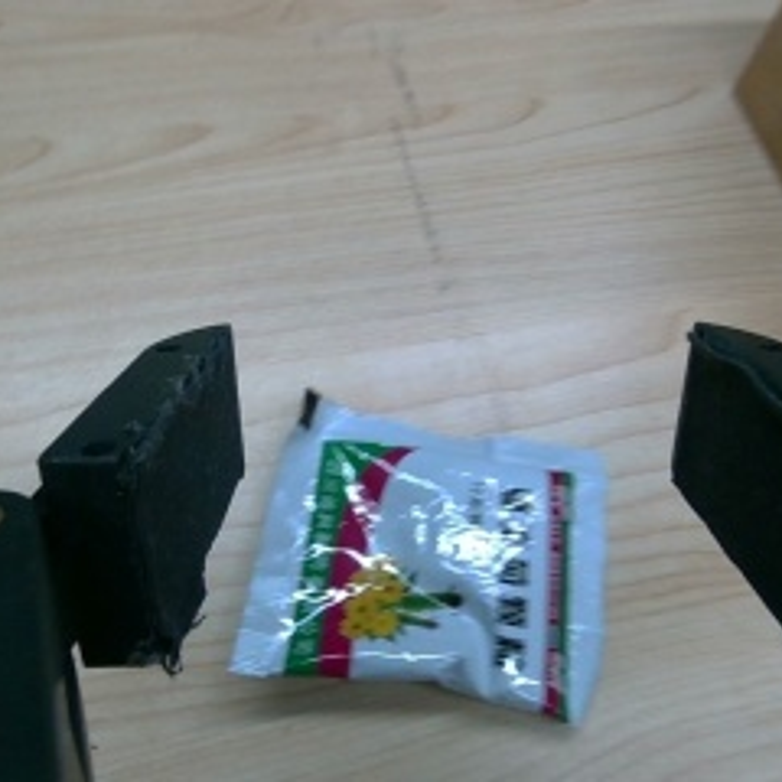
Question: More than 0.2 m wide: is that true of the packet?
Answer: No

